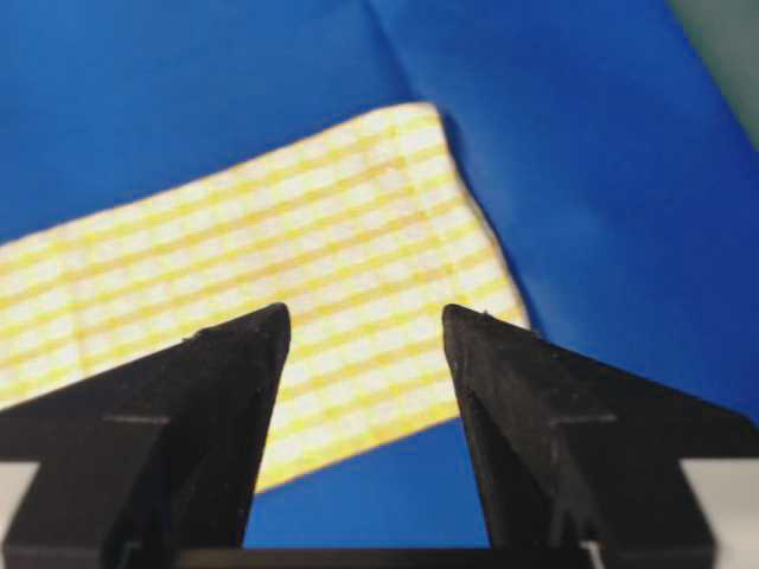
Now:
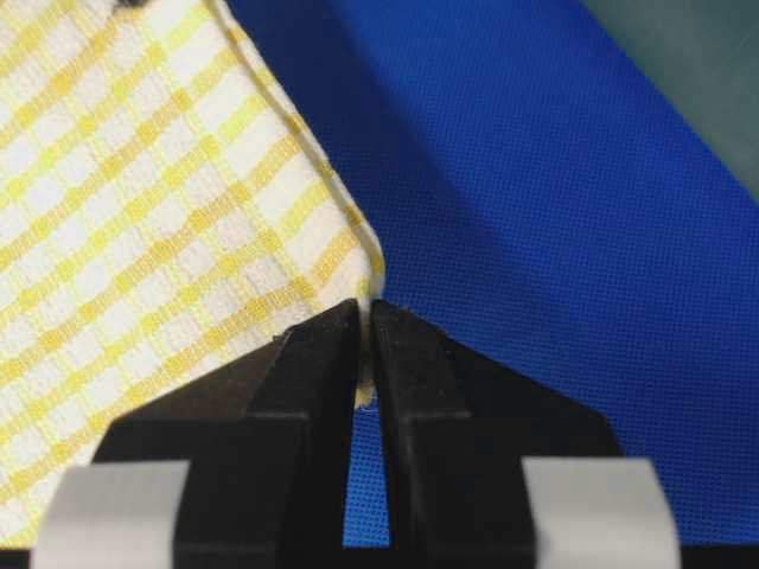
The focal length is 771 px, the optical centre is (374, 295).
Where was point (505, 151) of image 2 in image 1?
[688, 233]
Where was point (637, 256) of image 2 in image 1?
out of view
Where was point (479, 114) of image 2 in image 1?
[673, 203]
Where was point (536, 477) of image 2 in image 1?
on the gripper
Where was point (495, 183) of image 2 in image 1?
[677, 253]
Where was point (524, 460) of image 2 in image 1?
on the gripper
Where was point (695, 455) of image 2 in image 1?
out of view
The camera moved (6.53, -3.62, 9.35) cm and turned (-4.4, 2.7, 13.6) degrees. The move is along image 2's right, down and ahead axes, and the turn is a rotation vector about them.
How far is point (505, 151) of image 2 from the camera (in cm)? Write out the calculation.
In image 1: (688, 233)
Lens distortion: small
With the camera's turn undone = (688, 233) rotated by (4.4, -2.7, -13.6) degrees = (620, 107)
Parallax in x = 620 - 505 = 115 px
Pixels from centre = 620 - 374 = 246 px
Depth = (focal length · move right - pixels from centre · move ahead) / parallax = (771 · 6.53 - 246 · 9.35) / 115 = (5034.63 - 2300.1) / 115 = 2734.53 / 115 = 23.8 cm
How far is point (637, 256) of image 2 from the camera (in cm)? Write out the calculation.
In image 1: out of view, so can't triangulate
Depth ≈ 22.5 cm
